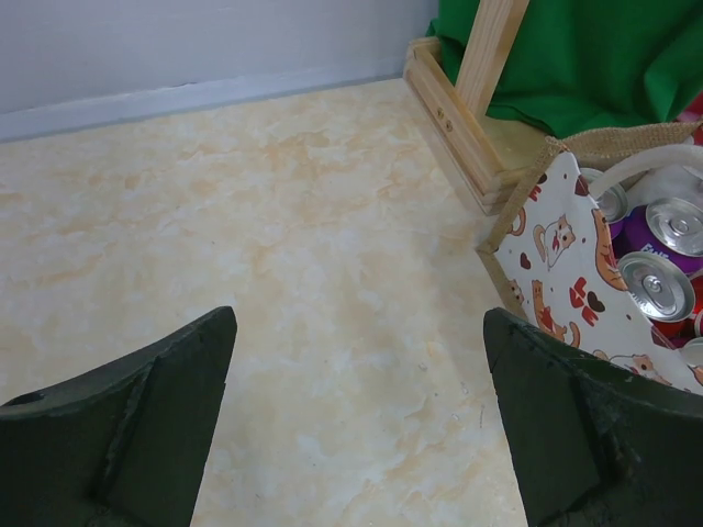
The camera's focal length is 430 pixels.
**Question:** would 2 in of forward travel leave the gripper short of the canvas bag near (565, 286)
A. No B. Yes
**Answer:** B

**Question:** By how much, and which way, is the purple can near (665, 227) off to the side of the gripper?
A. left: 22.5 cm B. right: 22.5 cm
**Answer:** B

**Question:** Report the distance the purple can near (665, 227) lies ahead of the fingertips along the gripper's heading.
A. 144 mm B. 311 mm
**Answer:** A

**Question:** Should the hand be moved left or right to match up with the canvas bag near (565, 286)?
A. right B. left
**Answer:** A

